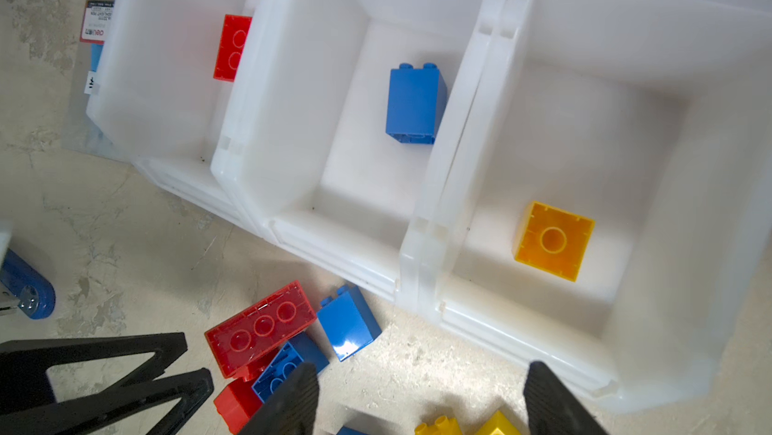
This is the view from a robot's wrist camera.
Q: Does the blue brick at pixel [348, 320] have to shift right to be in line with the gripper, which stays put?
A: Yes.
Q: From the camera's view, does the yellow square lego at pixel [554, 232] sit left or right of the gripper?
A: Right.
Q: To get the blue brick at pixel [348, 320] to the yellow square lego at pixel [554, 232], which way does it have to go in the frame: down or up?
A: Up.
